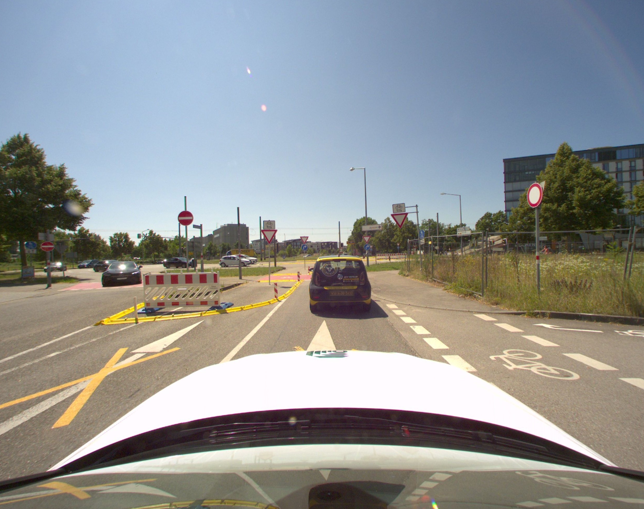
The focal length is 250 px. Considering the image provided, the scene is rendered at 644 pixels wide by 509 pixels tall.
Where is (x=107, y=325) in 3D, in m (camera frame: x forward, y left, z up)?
(5.86, 4.95, -1.61)

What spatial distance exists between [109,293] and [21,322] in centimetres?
532

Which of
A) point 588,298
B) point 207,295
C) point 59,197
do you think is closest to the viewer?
point 588,298

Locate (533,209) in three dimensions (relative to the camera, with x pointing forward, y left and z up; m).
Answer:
(34.72, -29.23, 6.12)

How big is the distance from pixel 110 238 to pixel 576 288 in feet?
289

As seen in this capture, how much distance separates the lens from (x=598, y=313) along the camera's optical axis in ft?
18.1

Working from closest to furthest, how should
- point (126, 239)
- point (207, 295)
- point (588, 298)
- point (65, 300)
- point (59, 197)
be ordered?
point (588, 298) < point (207, 295) < point (65, 300) < point (59, 197) < point (126, 239)

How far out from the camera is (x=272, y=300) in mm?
8298

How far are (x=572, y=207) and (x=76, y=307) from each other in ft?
139

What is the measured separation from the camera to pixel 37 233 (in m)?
20.8

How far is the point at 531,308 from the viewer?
6.01 metres

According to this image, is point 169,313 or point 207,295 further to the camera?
point 207,295

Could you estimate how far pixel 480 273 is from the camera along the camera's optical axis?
25.0 ft

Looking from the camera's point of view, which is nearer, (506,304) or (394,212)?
(506,304)

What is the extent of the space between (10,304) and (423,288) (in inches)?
617

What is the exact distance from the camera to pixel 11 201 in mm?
19100

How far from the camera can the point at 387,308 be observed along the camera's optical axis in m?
6.89

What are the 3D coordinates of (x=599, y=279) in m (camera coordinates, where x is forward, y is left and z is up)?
(6.68, -7.39, -0.66)

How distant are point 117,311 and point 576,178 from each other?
4581 centimetres

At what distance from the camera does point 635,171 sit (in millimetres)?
69524

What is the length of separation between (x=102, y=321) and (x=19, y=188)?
23929mm

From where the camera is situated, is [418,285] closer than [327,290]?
No

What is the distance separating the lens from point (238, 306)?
726cm
